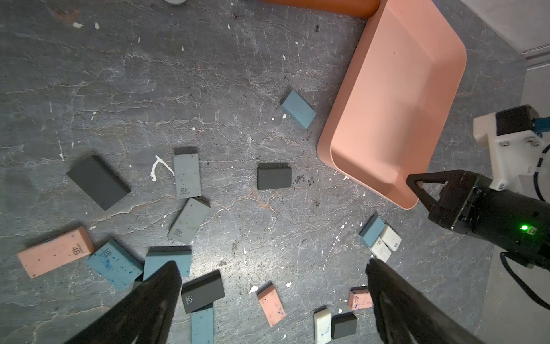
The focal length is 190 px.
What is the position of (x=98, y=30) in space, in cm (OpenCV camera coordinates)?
(-16.3, -11.6, 17.8)

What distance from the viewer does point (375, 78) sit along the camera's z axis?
0.293 meters

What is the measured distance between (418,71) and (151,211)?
435 millimetres

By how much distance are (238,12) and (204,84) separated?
87mm

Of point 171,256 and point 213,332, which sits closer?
point 171,256

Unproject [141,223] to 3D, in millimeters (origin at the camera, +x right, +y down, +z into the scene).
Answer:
(-138, 58, 201)

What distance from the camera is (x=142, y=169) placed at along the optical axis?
198mm

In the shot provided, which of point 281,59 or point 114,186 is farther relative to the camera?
point 281,59

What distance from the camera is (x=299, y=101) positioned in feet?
0.800

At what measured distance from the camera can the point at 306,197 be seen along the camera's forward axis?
26.7cm

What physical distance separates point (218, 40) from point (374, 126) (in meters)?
0.245

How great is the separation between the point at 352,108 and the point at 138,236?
12.06 inches

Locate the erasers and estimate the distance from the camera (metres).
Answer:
(273, 180), 0.239 metres

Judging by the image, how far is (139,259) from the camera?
202mm

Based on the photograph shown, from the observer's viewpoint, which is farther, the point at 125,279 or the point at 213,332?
the point at 213,332

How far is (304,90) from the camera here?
25.5 centimetres

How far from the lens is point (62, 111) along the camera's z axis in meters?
0.173

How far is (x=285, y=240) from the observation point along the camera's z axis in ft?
0.855
